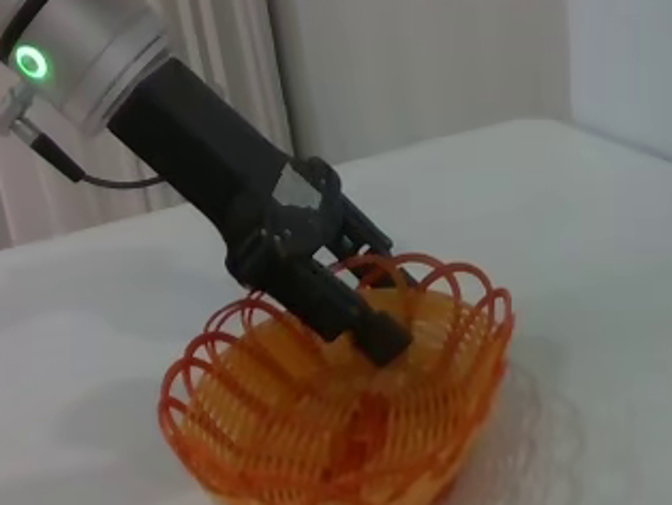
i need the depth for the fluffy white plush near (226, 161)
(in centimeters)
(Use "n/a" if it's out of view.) n/a
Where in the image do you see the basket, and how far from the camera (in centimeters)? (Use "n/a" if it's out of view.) (332, 422), 47.6 centimetres
